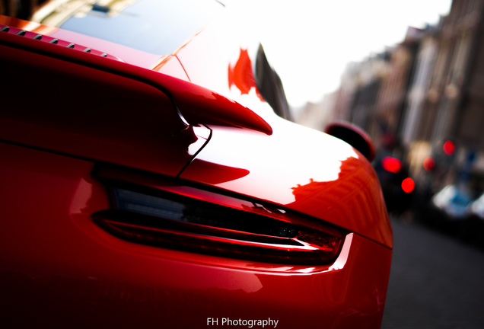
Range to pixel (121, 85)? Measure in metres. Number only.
1.41

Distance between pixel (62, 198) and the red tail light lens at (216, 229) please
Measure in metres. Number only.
0.30

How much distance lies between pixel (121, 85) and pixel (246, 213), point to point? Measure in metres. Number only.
0.34

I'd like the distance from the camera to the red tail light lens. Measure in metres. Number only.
1.45

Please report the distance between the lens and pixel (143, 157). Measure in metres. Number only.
1.41

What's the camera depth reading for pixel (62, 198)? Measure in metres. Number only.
1.36

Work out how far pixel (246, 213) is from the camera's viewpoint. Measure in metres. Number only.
1.46

